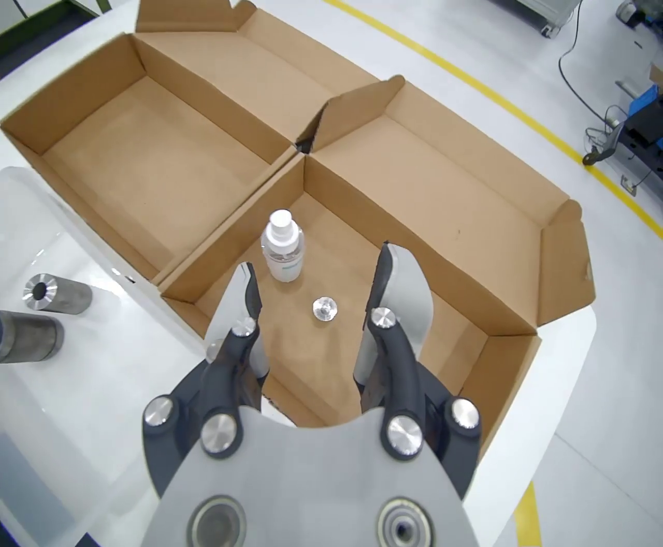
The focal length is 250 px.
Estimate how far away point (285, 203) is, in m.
0.312
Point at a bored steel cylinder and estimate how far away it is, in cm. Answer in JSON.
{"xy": [57, 296], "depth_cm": 23.7}
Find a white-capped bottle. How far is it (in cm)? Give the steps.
Pixel: (283, 252)
Opposite edges: (261, 245), (304, 245)
Size in pixels = 304 - 261 = 43 px
True size ≈ 3.7 cm
Distance from the camera = focal length · true size / size in pixels = 250 · 3.7 / 43 = 21.5 cm
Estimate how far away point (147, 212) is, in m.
0.313
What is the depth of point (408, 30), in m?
1.479
